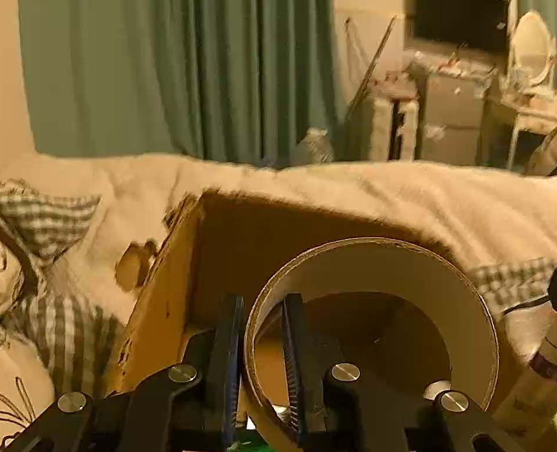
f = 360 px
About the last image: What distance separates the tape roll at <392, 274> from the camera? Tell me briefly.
Maybe 13.3 cm.
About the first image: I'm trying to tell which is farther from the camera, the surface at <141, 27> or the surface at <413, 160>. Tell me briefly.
The surface at <413, 160>, it's more distant.
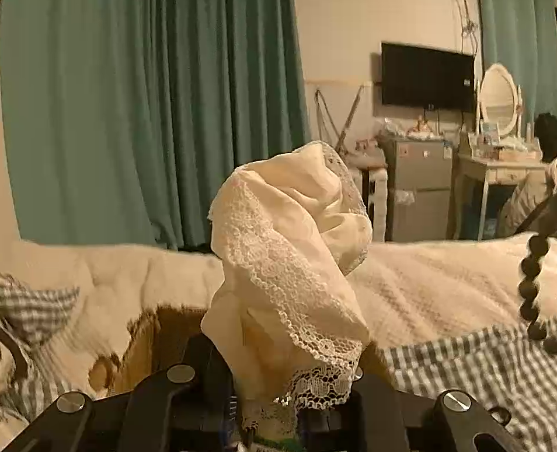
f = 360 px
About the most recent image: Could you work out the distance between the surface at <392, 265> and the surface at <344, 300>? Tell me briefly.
It's about 58.4 cm.
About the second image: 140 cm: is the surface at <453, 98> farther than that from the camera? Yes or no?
yes
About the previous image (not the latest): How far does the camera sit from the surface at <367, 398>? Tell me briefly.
The camera is 7.0 cm from the surface at <367, 398>.
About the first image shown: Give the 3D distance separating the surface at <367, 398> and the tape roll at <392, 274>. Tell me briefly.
approx 7.0 cm
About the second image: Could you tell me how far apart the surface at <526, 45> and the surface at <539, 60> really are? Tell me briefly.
That's roughly 16.7 cm.
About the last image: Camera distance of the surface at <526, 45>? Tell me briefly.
Depth: 202.1 cm.
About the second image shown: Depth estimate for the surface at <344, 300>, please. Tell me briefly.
It's about 8.4 cm away.
